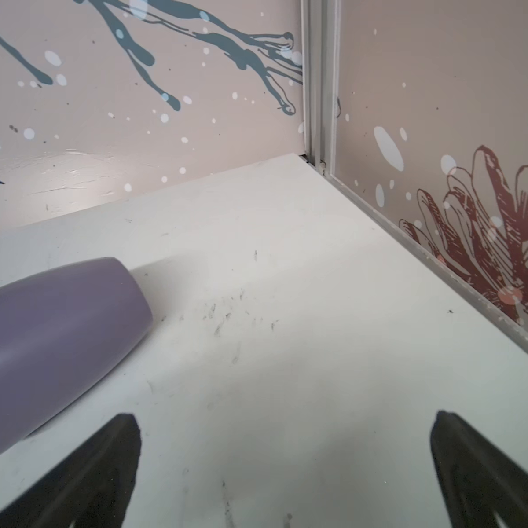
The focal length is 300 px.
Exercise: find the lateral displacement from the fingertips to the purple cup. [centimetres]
Probably 14.7 cm left.
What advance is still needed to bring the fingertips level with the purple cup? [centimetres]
Estimated 6.6 cm.
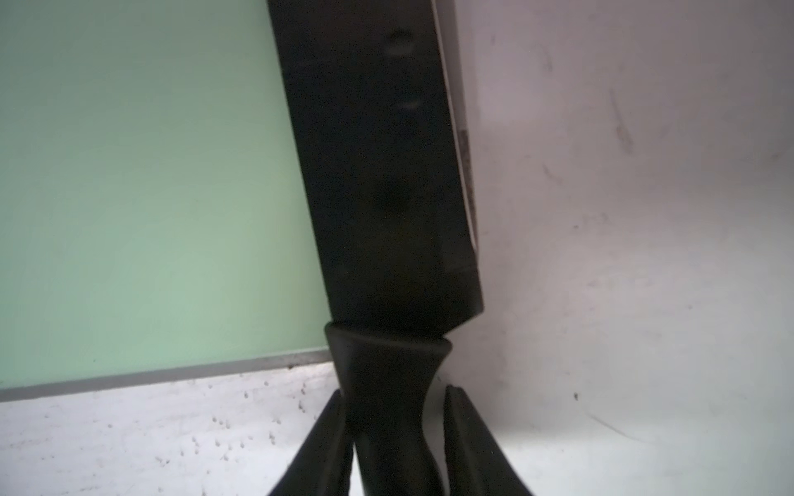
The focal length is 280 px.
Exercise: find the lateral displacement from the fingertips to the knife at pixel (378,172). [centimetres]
Probably 0.6 cm left.
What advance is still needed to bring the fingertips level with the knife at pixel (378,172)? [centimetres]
Estimated 1.5 cm.
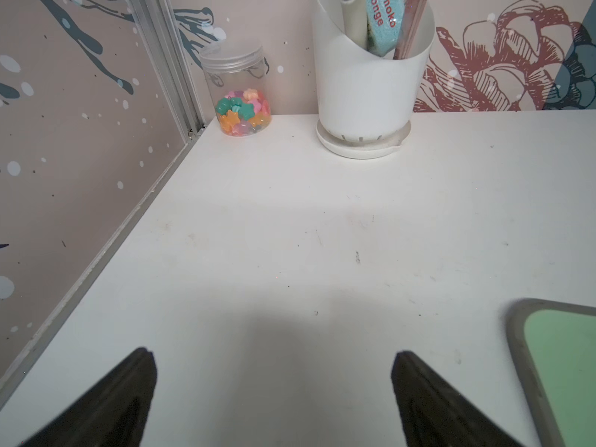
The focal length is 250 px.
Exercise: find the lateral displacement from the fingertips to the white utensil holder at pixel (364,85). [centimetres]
Probably 8.6 cm right.
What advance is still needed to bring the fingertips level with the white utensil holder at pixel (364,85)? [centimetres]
Estimated 21.5 cm.
